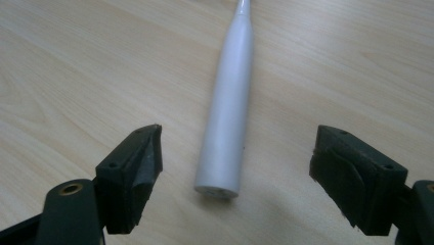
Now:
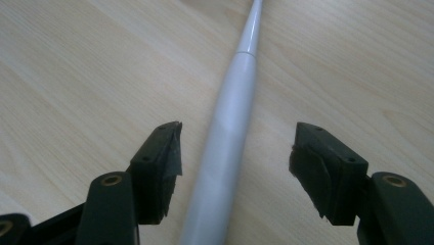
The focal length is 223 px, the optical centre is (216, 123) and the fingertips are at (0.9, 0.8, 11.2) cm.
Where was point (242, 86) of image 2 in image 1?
[243, 40]
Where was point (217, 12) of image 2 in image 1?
[215, 2]
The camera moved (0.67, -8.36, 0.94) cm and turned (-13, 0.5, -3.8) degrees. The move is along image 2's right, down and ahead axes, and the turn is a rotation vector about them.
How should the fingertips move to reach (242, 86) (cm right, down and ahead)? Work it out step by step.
Same point in image 1: (243, 40)
Lens distortion: small
Corrected for the turn = (243, 40) rotated by (13, -0.5, 3.8) degrees = (252, -22)
Parallax in y = -22 - 86 = -108 px
Pixels from centre = -22 - 123 = -145 px
Depth = (focal length * move down - pixels from centre * move ahead) / parallax = (223 * (-8.36) - (-145) * 0.94) / (-108) = (-1864.28 - (-136.3)) / (-108) = -1727.98 / (-108) = 16.0 cm
Right of the camera = (x - centre x) * depth / focal length = (242 - 216) * 16.0 / 223 = 1.9 cm
Down from the camera = (y - centre y) * depth / focal length = (86 - 123) * 16.0 / 223 = -2.7 cm
Offset = (right, down, depth) - fingertips = (1.9, -2.7, 16.0) - (0.9, 0.8, 11.2) = (1.0, -3.5, 4.8) cm
Between the fingers? no
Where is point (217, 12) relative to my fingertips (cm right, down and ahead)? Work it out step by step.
Same point in image 1: (215, 2)
Lens distortion: small
Corrected for the turn = (215, 2) rotated by (13, -0.5, 3.8) degrees = (224, -74)
Parallax in y = -74 - 12 = -86 px
Pixels from centre = -74 - 123 = -197 px
Depth = (focal length * move down - pixels from centre * move ahead) / parallax = (223 * (-8.36) - (-197) * 0.94) / (-86) = (-1864.28 - (-185.18)) / (-86) = -1679.1 / (-86) = 19.5 cm
Right of the camera = (x - centre x) * depth / focal length = (217 - 216) * 19.5 / 223 = 0.1 cm
Down from the camera = (y - centre y) * depth / focal length = (12 - 123) * 19.5 / 223 = -9.7 cm
Offset = (right, down, depth) - fingertips = (0.1, -9.7, 19.5) - (0.9, 0.8, 11.2) = (-0.8, -10.5, 8.3) cm
Between the fingers? no
